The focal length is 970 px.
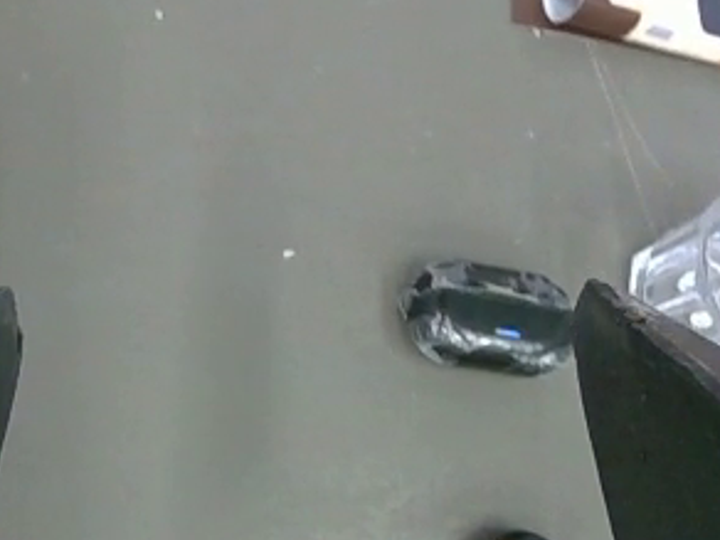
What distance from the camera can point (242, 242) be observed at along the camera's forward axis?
35.8 cm

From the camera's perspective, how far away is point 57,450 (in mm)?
318

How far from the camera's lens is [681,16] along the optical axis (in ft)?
1.503

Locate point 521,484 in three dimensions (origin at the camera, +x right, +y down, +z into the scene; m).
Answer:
(0.060, 0.080, 0.374)

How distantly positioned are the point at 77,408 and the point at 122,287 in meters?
0.044

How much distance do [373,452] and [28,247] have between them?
0.470 ft

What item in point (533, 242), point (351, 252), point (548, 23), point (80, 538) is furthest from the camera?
point (548, 23)

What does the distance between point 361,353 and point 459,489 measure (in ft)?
0.200

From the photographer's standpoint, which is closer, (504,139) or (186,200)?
(186,200)

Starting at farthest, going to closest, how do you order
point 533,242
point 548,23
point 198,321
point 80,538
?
point 548,23 → point 533,242 → point 198,321 → point 80,538

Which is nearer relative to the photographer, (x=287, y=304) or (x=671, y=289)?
(x=287, y=304)

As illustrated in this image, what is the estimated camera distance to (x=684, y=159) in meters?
0.439

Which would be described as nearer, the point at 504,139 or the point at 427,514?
the point at 427,514

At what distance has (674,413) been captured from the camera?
0.377 feet

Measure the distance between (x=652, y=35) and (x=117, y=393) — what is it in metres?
0.282

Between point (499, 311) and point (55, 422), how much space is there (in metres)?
0.161

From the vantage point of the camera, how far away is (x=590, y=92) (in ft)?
1.412

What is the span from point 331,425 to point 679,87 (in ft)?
0.758

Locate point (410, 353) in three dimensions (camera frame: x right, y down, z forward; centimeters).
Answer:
(1.8, 3.1, 37.0)

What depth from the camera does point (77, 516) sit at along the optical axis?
31.6 centimetres

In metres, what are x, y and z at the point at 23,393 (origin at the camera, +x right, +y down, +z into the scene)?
(-0.112, 0.041, 0.318)

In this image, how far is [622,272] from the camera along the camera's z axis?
414 millimetres

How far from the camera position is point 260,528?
0.336 meters
